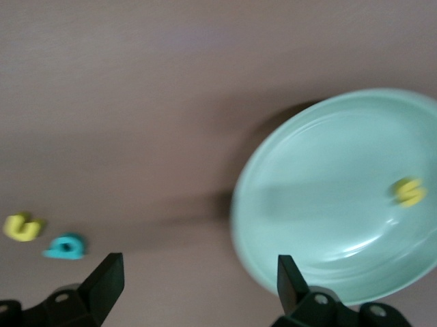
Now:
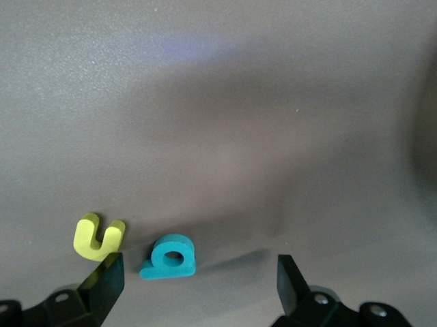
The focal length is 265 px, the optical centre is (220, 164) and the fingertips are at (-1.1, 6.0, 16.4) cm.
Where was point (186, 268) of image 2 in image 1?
[72, 254]
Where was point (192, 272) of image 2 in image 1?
[75, 257]
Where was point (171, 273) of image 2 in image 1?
[61, 255]
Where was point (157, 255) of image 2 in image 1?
[56, 244]
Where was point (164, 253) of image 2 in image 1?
[60, 243]
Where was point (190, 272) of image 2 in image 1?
[73, 257]
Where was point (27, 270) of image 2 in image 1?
out of view
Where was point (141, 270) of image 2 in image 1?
[44, 250]
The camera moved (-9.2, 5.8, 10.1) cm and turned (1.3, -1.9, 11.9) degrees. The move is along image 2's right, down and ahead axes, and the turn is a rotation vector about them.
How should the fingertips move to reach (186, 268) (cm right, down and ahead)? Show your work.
Same point in image 1: (72, 254)
Lens distortion: small
Corrected for the turn = (72, 254) rotated by (-1.3, 1.9, -11.9) degrees = (104, 287)
Disparity in x = 104 - 186 = -82 px
Pixels from centre = 104 - 220 = -116 px
Depth = (focal length × move right - pixels from centre × move ahead) / disparity = (265 × (-9.2) - (-116) × 10.1) / (-82) = (-2438 - (-1171.6)) / (-82) = -1266.4 / (-82) = 15.4 cm
Right of the camera = (x - centre x) × depth / focal length = (186 - 220) × 15.4 / 265 = -2.0 cm
Down from the camera = (y - centre y) × depth / focal length = (268 - 164) × 15.4 / 265 = 6.0 cm
Offset = (right, down, depth) - fingertips = (-2.0, 6.0, 15.4) - (-1.1, 6.0, 16.4) = (-0.9, 0.0, -1.0) cm
Between the fingers? yes
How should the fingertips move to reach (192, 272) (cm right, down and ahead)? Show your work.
Same point in image 1: (75, 257)
Lens distortion: small
Corrected for the turn = (75, 257) rotated by (-1.3, 1.9, -11.9) degrees = (107, 289)
Disparity in x = 107 - 192 = -85 px
Pixels from centre = 107 - 220 = -113 px
Depth = (focal length × move right - pixels from centre × move ahead) / disparity = (265 × (-9.2) - (-113) × 10.1) / (-85) = (-2438 - (-1141.3)) / (-85) = -1296.7 / (-85) = 15.3 cm
Right of the camera = (x - centre x) × depth / focal length = (192 - 220) × 15.3 / 265 = -1.6 cm
Down from the camera = (y - centre y) × depth / focal length = (272 - 164) × 15.3 / 265 = 6.2 cm
Offset = (right, down, depth) - fingertips = (-1.6, 6.2, 15.3) - (-1.1, 6.0, 16.4) = (-0.5, 0.2, -1.1) cm
Between the fingers? yes
